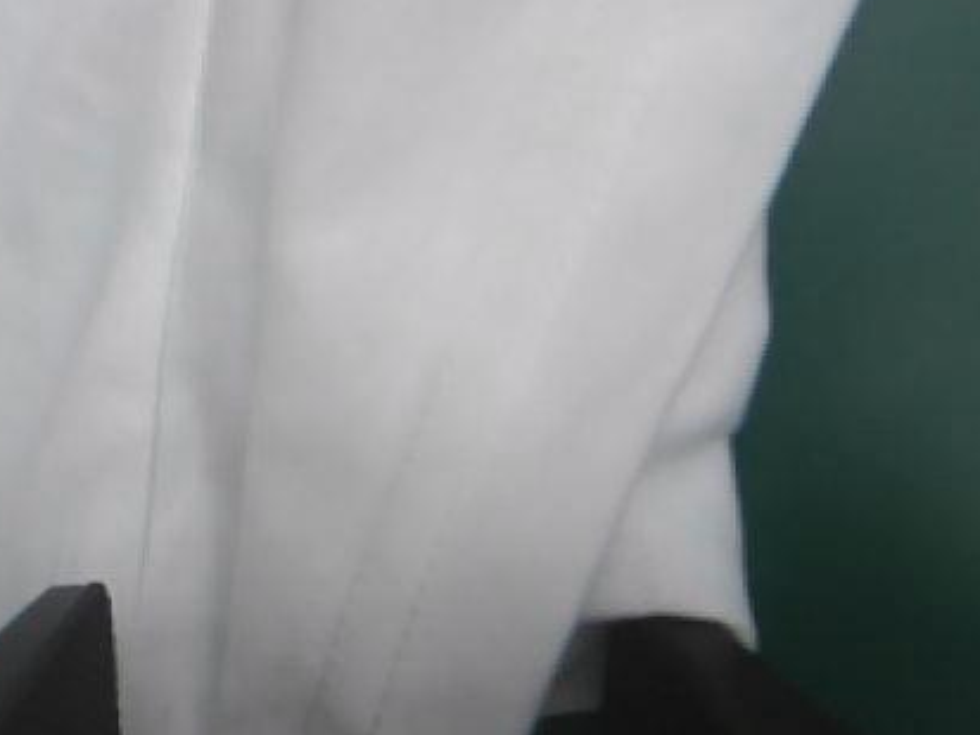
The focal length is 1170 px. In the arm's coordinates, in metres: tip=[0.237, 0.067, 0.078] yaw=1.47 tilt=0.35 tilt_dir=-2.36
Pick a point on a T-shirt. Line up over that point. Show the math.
T-shirt: pixel (368, 442)
Spot straight below the gripper: (354, 667)
Offset right in the picture ≈ 0.002 m
Offset up in the picture ≈ 0.025 m
Picture right, in the arm's axes = (cos(yaw), sin(yaw)) = (cos(1.47), sin(1.47)) = (0.101, 0.995)
Picture up, in the arm's axes = (-sin(yaw), cos(yaw)) = (-0.995, 0.101)
Move = offset right * picture right + offset up * picture up = 0.002 * (0.101, 0.995) + 0.025 * (-0.995, 0.101) = (-0.025, 0.005) m
Target = tip + move = (0.237, 0.067) + (-0.025, 0.005) = (0.212, 0.072) m
Distance to move = sqrt((-0.025)^2 + 0.005^2) = 0.025 m
Lined up already (within 0.02 m)? 0.025 >= 0.02, so no
